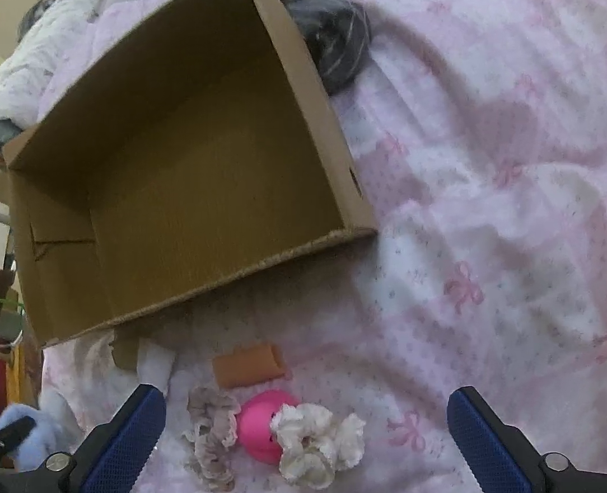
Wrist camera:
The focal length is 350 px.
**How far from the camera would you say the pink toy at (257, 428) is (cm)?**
16.7 cm

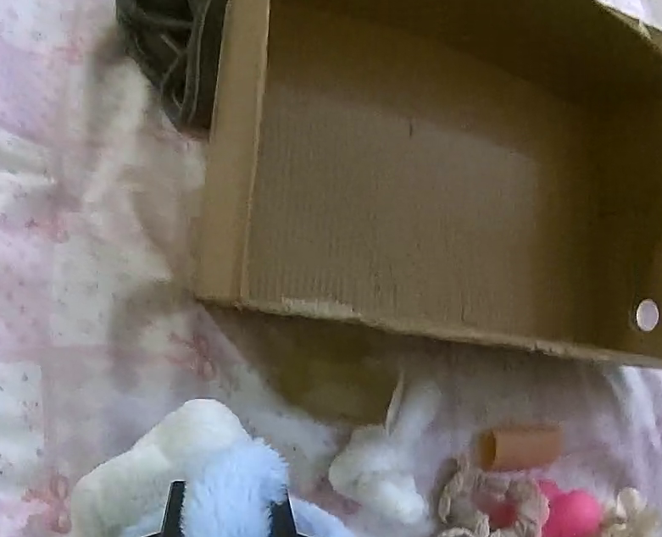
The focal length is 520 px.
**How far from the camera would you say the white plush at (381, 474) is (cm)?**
20.1 cm

